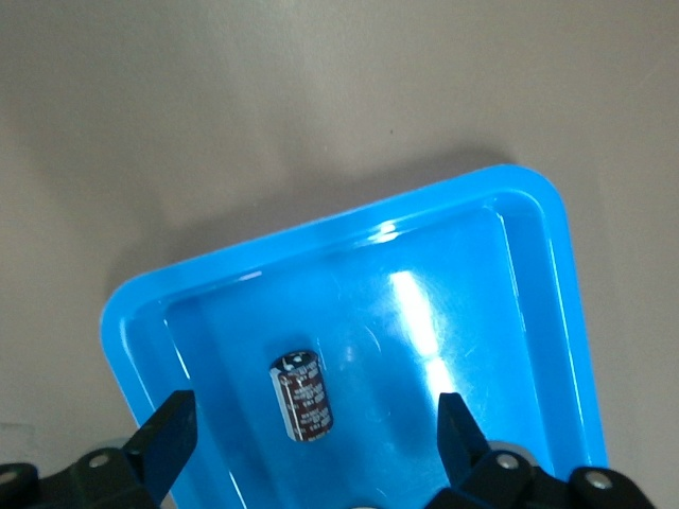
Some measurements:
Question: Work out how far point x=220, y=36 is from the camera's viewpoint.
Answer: 22.2 cm

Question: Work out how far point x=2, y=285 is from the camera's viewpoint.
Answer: 24.2 cm

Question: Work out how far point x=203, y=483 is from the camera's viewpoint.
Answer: 25.5 cm

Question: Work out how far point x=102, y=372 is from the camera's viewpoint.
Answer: 25.7 cm

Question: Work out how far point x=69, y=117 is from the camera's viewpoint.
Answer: 22.5 cm

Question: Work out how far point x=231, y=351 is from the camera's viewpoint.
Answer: 25.7 cm

